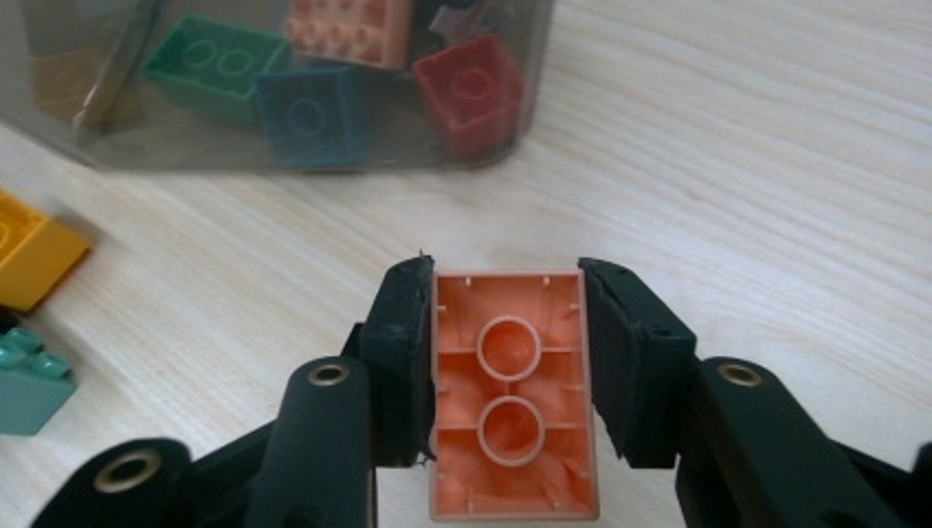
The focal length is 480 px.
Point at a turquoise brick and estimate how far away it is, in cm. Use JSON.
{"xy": [36, 386], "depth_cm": 14.8}
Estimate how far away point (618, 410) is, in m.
0.08
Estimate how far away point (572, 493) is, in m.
0.08
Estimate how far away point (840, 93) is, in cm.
18.4
